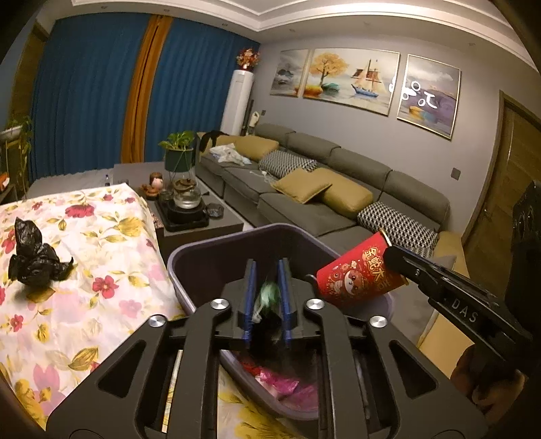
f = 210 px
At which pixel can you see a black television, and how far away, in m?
This photo doesn't show any black television.
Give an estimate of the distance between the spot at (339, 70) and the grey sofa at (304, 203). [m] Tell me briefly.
1.721 m or so.
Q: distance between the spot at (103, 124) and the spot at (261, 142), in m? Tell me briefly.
About 2.266 m apart.
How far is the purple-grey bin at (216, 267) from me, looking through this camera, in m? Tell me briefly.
Looks like 0.264 m.
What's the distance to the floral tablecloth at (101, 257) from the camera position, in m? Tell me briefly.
Close to 0.226 m.
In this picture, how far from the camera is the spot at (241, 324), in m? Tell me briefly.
Its depth is about 0.073 m.
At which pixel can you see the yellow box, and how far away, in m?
I can't spot any yellow box.
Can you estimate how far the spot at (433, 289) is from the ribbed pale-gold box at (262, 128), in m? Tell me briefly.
I can't spot any ribbed pale-gold box.
